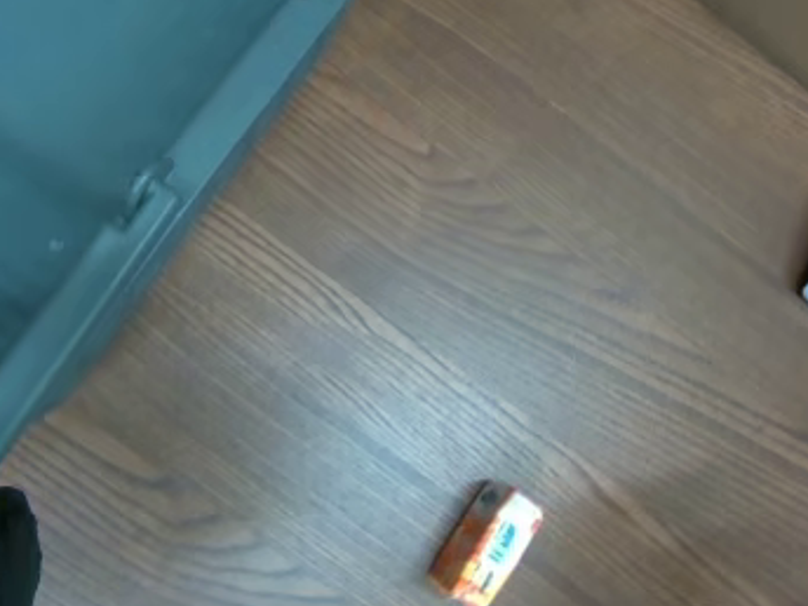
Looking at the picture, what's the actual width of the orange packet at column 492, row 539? Probably around 0.042 metres.
